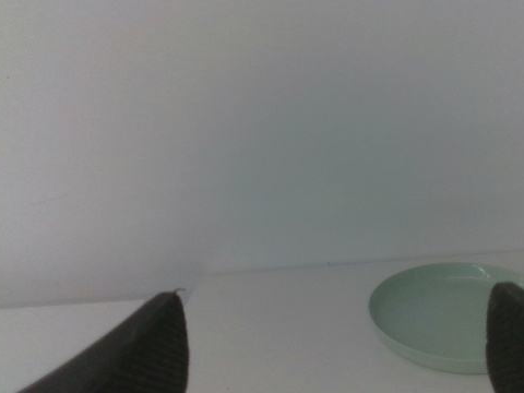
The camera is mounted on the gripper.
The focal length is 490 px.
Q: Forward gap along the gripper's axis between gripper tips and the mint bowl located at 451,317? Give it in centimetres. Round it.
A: ~33 centimetres
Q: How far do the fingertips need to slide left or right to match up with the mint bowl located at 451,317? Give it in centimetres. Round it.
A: right by 13 centimetres
